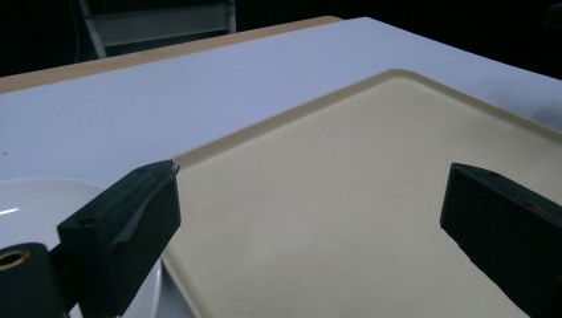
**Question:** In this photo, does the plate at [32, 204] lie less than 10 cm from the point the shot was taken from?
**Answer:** nope

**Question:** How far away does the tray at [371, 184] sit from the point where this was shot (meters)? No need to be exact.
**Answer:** 0.24 m

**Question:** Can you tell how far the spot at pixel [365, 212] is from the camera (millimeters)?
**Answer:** 219 mm

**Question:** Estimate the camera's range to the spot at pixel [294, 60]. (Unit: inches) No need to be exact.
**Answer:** 17 in

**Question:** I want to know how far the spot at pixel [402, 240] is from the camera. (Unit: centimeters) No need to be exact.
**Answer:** 20 cm

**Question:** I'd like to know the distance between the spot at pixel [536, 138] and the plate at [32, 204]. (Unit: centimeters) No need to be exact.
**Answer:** 47 cm

